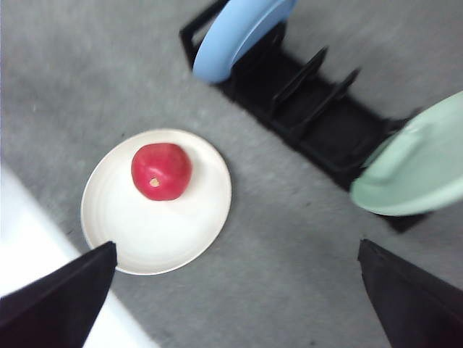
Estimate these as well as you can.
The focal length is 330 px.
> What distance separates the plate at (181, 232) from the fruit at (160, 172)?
~9.5 cm.
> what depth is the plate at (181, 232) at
~44.0 cm.
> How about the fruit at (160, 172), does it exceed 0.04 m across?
Yes.
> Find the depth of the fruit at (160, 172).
~39.2 cm.
